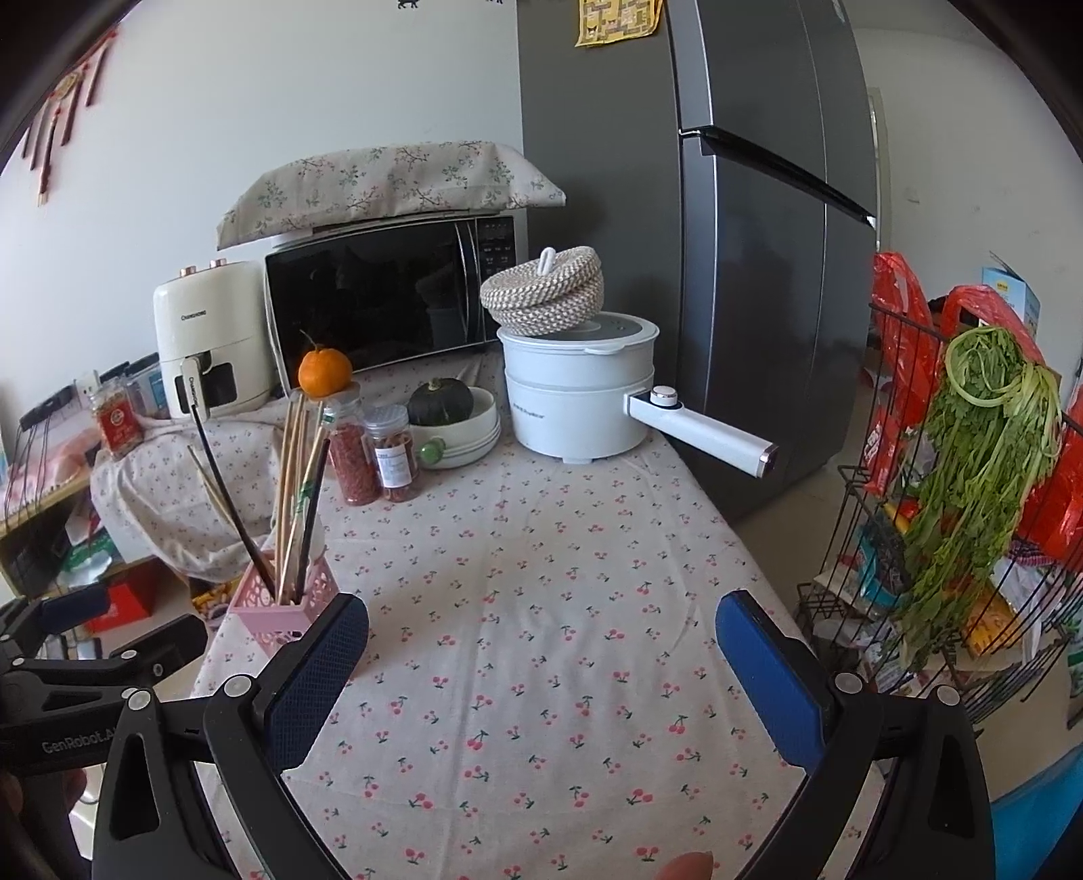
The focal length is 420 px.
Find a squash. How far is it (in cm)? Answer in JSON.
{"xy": [441, 401], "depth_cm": 57.5}
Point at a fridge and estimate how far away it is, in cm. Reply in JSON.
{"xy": [709, 151], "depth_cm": 44.1}
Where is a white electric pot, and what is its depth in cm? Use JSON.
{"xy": [581, 399], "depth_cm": 53.2}
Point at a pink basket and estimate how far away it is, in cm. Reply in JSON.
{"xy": [272, 625], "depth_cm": 25.7}
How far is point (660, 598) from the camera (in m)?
0.379
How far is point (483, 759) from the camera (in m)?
0.249
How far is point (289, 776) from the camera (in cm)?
21.4
